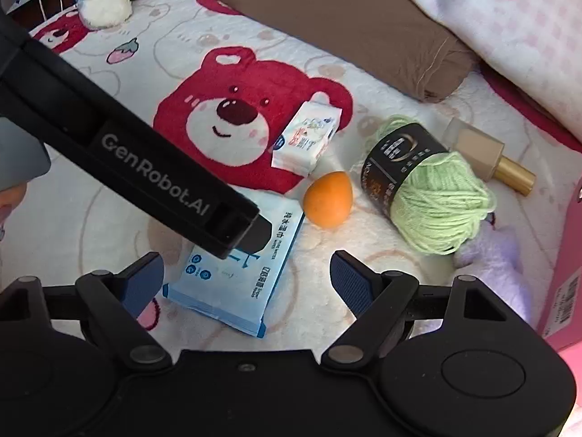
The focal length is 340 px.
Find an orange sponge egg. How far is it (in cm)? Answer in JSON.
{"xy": [328, 197], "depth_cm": 25.6}
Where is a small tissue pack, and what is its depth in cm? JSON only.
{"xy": [233, 289], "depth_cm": 22.9}
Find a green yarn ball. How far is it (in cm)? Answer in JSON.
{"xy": [441, 204], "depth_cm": 19.8}
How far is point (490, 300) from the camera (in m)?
0.066
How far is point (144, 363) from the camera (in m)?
0.053
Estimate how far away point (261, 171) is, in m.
0.325
